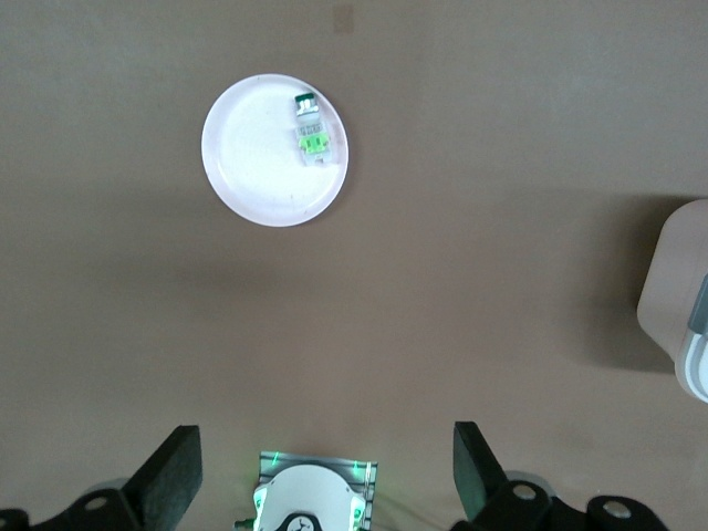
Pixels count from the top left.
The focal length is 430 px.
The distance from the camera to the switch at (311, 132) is 51.2 centimetres.
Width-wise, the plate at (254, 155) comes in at 18.4 centimetres.
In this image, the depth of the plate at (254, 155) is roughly 55.1 centimetres.
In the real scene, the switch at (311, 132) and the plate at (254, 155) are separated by 8.8 centimetres, point to point.
